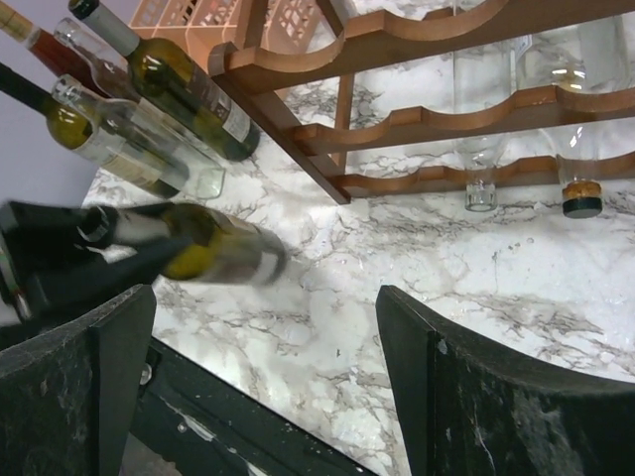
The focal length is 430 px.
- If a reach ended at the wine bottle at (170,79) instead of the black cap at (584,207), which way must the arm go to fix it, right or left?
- right
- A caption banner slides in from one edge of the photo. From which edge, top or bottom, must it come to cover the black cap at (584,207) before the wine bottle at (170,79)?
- bottom
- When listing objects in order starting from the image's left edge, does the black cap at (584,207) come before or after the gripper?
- after
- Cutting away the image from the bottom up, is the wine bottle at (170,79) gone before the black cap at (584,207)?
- no
